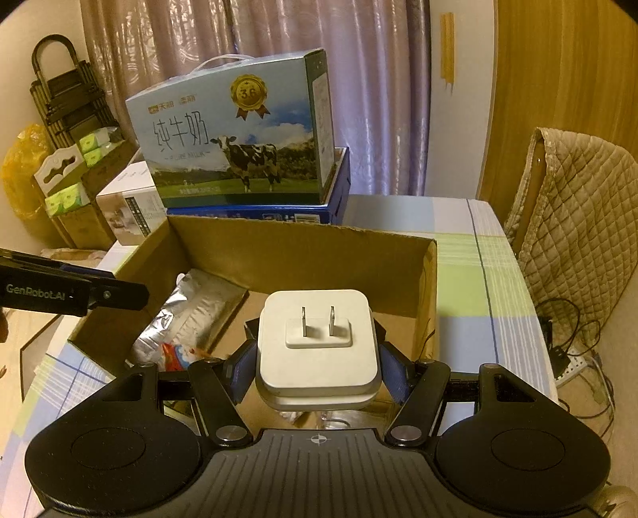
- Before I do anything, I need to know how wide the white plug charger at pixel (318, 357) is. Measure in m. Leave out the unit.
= 0.05
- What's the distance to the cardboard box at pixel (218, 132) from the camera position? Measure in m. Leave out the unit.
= 0.33
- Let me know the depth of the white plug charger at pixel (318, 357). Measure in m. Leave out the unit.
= 0.12
